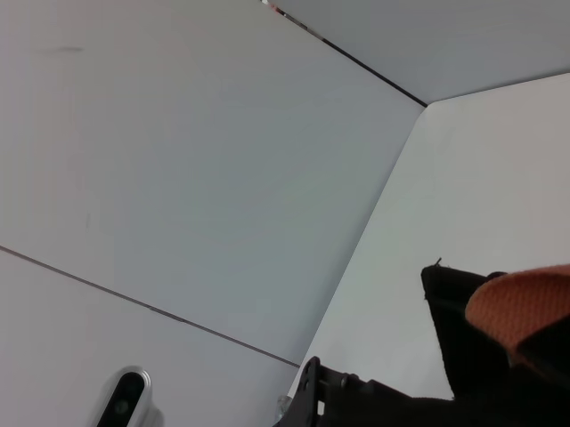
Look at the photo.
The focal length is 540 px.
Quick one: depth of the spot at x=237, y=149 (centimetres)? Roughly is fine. 67cm.
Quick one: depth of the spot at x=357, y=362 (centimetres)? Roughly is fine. 60cm.
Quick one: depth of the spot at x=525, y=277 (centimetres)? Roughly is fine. 19cm.
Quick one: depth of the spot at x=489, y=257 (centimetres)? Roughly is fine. 49cm.
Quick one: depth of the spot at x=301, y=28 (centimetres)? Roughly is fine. 68cm.
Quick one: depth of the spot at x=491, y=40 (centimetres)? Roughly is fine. 53cm.
